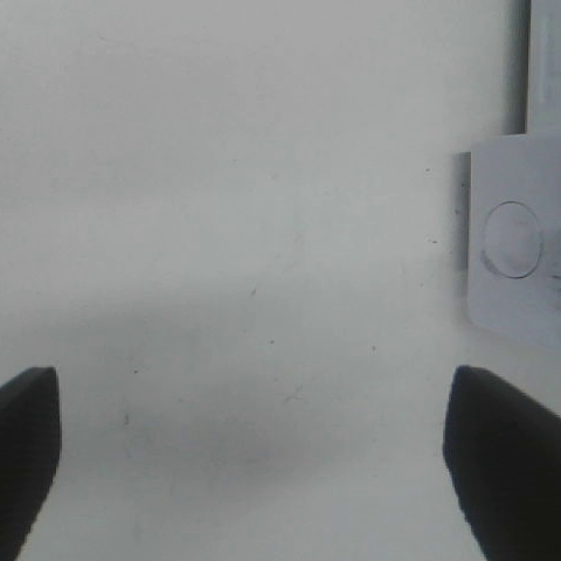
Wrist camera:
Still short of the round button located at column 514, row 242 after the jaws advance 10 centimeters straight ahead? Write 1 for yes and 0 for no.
1
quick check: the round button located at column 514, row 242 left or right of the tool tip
right
